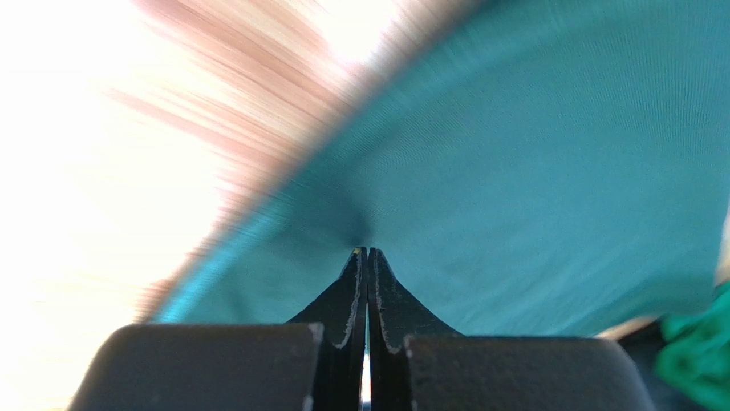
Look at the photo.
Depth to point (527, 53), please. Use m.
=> About 0.104 m.
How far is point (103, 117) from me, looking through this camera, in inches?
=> About 3.3 in.
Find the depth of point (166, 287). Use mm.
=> About 138 mm.
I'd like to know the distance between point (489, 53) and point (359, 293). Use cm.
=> About 7.4 cm.
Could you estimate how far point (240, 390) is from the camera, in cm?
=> About 2.9 cm.
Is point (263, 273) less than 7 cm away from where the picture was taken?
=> No.
